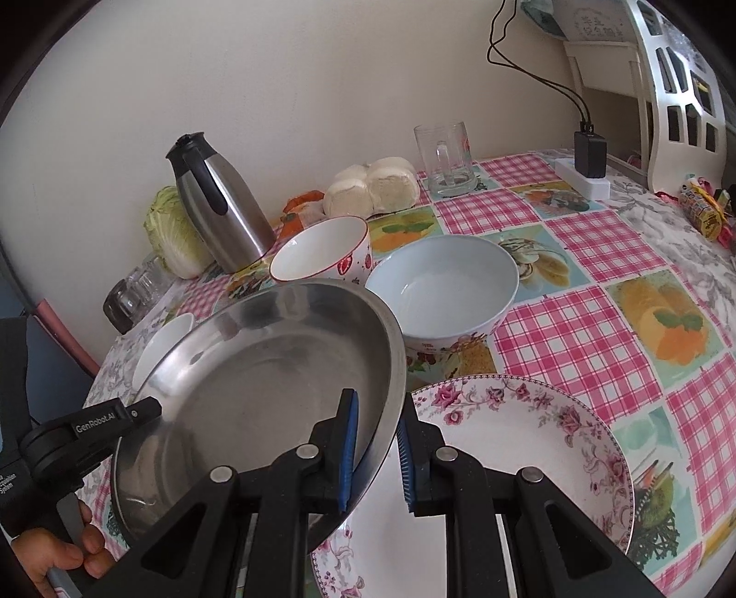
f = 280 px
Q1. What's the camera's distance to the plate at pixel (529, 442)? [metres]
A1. Around 0.142 m.

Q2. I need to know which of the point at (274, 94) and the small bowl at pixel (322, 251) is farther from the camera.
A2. The point at (274, 94) is more distant.

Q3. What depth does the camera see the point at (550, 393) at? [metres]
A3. The depth is 0.139 m.

